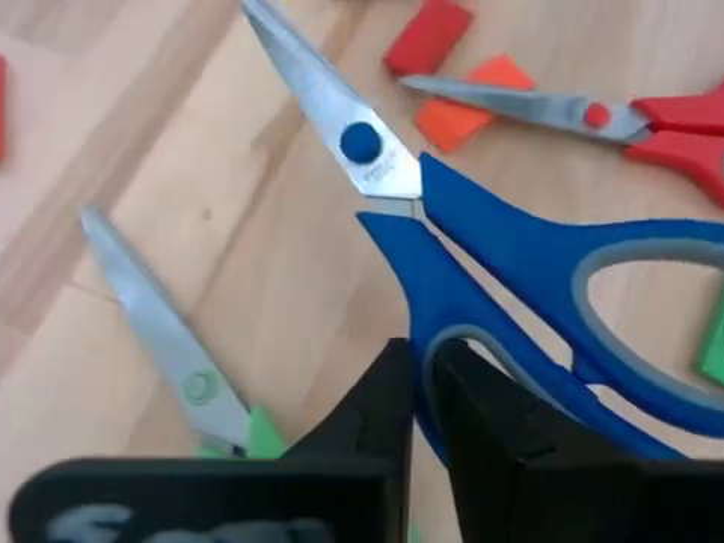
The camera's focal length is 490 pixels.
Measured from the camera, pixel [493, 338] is 9.6 centimeters away.
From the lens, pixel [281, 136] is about 19.2 centimeters away.
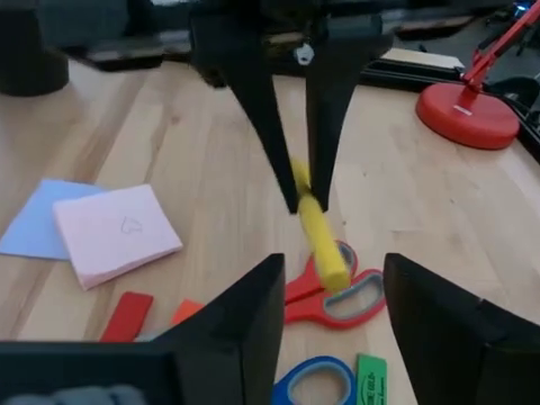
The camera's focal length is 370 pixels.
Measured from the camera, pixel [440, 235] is 34.9 centimeters away.
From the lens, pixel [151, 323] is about 25.8 centimeters away.
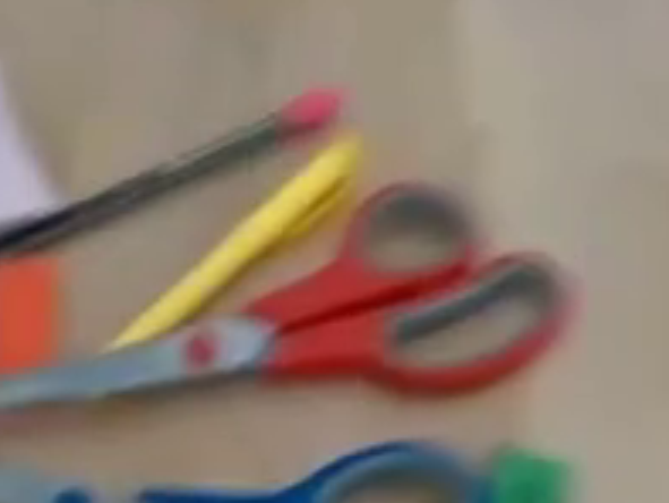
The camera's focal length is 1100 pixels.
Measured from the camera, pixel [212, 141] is 38.5 centimeters away.
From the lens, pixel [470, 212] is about 37.8 centimeters away.
